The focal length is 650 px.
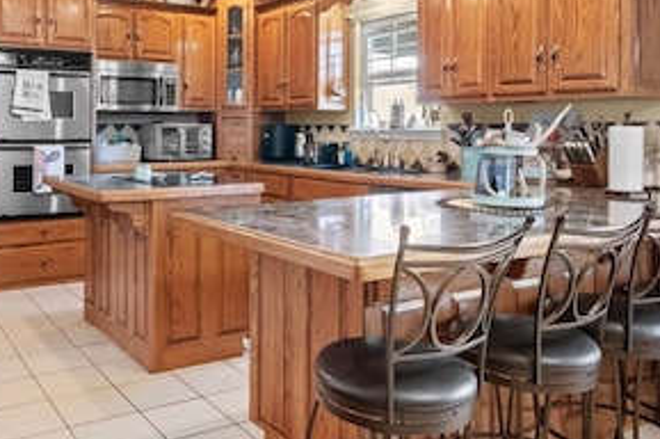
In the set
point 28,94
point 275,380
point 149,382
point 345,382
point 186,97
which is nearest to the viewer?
point 345,382

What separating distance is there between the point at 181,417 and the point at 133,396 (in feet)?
1.03

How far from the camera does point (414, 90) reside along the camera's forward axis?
5.16m

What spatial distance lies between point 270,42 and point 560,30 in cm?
293

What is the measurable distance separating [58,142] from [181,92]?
4.48 ft

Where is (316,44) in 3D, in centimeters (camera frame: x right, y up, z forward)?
(-14, 148, 545)

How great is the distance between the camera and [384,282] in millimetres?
2109

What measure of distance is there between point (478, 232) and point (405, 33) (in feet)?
11.2

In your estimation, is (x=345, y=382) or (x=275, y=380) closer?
(x=345, y=382)

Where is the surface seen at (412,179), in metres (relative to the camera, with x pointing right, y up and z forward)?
(0.49, 0.27, 4.32)

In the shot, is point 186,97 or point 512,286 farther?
point 186,97

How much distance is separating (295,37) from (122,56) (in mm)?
1543

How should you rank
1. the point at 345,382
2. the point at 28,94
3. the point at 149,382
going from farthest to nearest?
the point at 28,94
the point at 149,382
the point at 345,382

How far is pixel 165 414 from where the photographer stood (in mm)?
2884

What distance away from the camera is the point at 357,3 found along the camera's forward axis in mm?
5325

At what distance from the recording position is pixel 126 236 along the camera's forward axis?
3.51 metres

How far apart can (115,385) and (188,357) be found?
42cm

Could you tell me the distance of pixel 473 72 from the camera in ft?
13.7

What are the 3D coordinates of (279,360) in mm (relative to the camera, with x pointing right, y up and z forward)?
(-197, -496, 2409)

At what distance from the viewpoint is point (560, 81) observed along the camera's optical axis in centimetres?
368

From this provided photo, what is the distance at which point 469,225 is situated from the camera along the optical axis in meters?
2.24

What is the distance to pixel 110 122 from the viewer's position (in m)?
5.78

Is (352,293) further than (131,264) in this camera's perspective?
No
